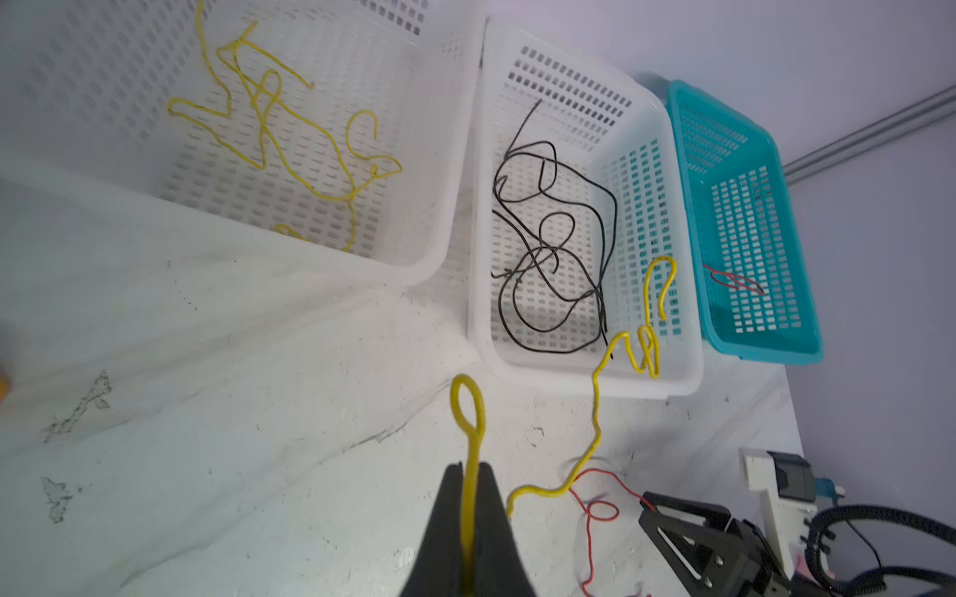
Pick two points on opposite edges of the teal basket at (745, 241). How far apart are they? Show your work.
Physical size ≈ 35.5 cm
Opposite edges: (713, 97), (767, 361)
Apparent size = √((767 − 713)² + (361 − 97)²) = 269 px
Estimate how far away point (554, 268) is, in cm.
41.5
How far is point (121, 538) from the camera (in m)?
0.226
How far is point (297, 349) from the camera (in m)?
0.293
